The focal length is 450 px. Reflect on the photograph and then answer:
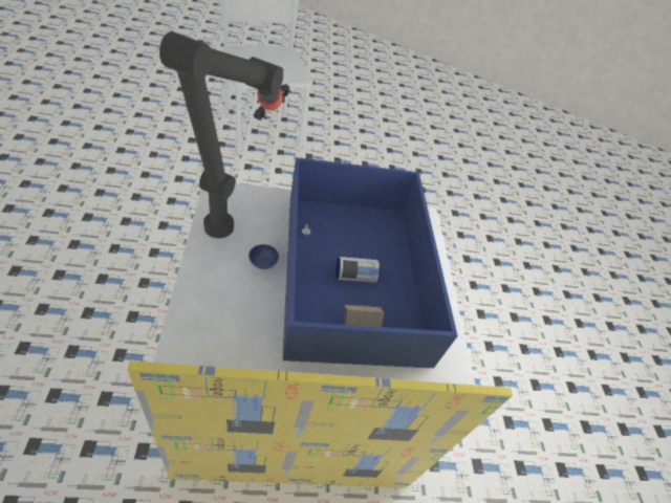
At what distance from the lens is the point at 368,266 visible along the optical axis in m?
1.292

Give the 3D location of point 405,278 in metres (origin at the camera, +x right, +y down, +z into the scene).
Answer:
(0.212, 0.081, 1.373)

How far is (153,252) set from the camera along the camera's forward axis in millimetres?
2121

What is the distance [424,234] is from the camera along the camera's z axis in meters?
1.325

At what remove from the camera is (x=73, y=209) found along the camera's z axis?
2.205 m

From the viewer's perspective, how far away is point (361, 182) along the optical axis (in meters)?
1.466

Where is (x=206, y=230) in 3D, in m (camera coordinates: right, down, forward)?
(-0.384, -0.064, 1.338)

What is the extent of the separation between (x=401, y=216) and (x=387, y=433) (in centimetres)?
70.4

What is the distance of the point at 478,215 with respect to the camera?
2705 mm

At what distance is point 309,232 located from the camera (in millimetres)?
1423

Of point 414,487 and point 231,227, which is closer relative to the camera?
point 231,227

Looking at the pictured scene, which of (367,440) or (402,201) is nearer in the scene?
(367,440)

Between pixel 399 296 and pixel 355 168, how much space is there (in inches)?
16.65

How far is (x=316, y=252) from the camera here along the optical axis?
137.9 centimetres

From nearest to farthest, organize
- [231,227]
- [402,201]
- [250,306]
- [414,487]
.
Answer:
1. [250,306]
2. [231,227]
3. [402,201]
4. [414,487]

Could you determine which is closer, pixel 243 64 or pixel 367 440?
pixel 243 64

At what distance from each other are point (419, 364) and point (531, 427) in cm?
102.5

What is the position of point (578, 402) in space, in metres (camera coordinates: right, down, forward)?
(1.071, 0.669, 1.991)

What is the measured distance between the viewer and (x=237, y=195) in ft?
4.864

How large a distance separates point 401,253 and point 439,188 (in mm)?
1496

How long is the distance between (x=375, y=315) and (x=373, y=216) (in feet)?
1.465

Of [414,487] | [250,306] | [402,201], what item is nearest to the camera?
[250,306]

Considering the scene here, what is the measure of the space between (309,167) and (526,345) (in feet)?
4.670
